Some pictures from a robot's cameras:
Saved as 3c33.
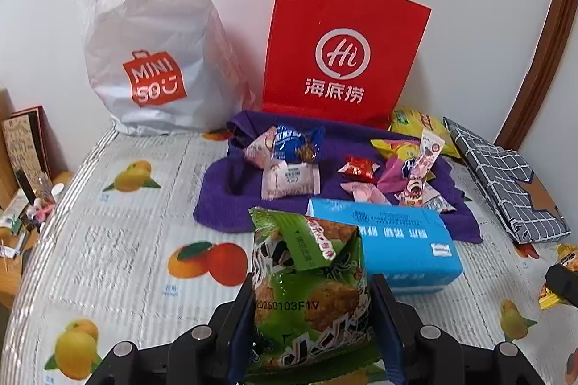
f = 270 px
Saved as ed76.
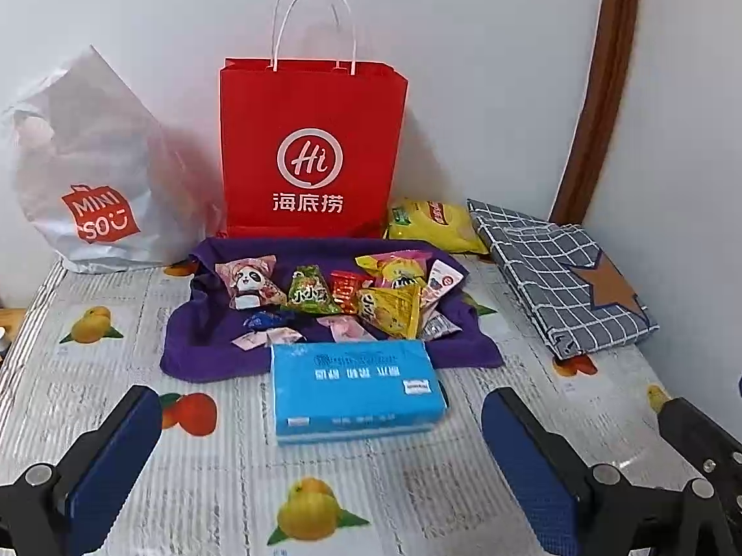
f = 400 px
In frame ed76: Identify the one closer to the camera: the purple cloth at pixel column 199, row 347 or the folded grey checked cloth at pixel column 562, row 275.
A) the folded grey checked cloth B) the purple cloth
B
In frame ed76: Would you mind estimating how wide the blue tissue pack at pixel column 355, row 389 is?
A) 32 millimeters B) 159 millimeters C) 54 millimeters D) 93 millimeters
D
